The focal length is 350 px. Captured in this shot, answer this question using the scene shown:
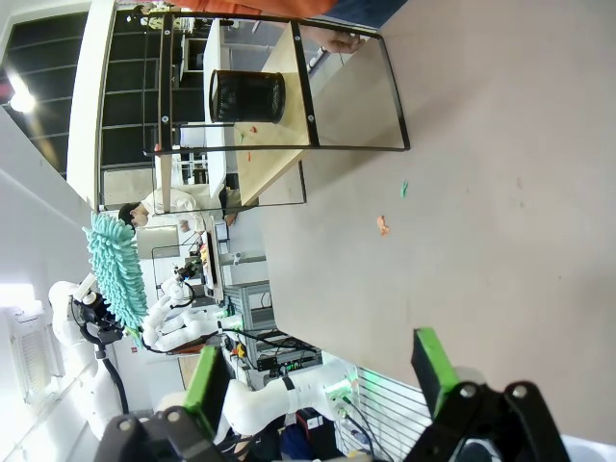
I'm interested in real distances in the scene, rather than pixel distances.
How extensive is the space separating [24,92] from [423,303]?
6.724 metres

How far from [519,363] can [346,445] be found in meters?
0.922

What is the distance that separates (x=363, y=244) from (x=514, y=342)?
1.112 ft

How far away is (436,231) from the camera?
45.5cm

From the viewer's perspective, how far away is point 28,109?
13.806 feet

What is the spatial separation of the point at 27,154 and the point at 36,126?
9.652 feet

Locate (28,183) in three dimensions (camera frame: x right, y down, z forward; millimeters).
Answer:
(-2643, -514, 2474)

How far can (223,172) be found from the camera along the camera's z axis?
6.599 ft

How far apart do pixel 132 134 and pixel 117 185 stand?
0.966 meters

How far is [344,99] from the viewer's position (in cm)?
63.1

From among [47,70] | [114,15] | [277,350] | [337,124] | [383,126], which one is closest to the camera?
[383,126]

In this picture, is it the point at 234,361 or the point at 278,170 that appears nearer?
the point at 278,170

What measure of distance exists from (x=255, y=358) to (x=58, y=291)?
178.0cm

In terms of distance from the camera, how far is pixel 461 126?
0.388 meters

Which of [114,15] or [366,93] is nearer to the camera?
[366,93]

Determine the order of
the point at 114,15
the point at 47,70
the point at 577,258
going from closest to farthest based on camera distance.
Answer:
the point at 577,258 < the point at 47,70 < the point at 114,15

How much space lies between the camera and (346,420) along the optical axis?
97.5cm

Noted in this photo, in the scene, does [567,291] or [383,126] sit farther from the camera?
[383,126]

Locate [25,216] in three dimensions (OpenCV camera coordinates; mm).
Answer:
(-2614, -201, 2432)

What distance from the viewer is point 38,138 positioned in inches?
171.25

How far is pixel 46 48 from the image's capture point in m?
4.214

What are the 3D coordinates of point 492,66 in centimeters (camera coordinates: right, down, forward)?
(21.1, -19.7, 32.6)

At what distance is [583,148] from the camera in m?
0.245
